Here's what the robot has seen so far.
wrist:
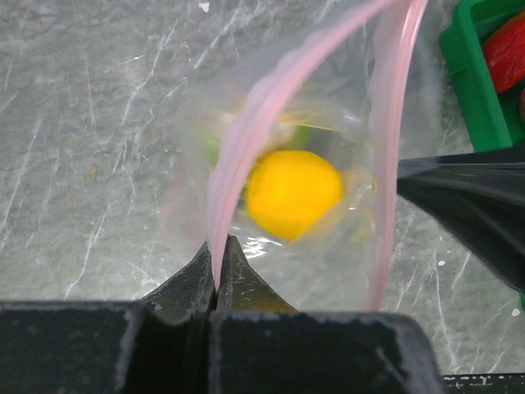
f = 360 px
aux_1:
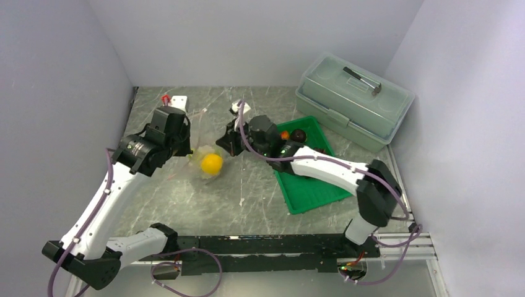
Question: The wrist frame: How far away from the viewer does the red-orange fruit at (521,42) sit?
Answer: Approximately 14.5 inches.

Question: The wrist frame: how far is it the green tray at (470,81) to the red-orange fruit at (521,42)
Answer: Approximately 2.2 inches.

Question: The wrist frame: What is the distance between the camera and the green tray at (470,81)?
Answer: Approximately 14.9 inches.

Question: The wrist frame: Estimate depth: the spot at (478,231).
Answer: Approximately 6.7 inches.

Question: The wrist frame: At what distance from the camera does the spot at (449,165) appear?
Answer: Approximately 6.4 inches.

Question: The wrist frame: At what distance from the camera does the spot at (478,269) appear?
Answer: Approximately 16.7 inches.

